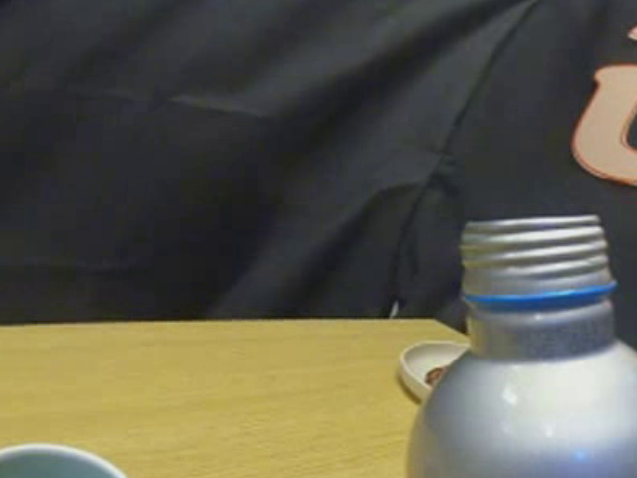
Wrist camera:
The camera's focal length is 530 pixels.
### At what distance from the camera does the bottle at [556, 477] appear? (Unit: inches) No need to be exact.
3 in

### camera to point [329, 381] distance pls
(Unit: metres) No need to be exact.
0.52 m

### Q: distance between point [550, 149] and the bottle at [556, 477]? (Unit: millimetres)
928 mm

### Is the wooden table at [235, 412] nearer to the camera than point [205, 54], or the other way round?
The wooden table at [235, 412]

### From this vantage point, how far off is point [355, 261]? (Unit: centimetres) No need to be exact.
94 cm

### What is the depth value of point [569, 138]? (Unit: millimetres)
863 mm

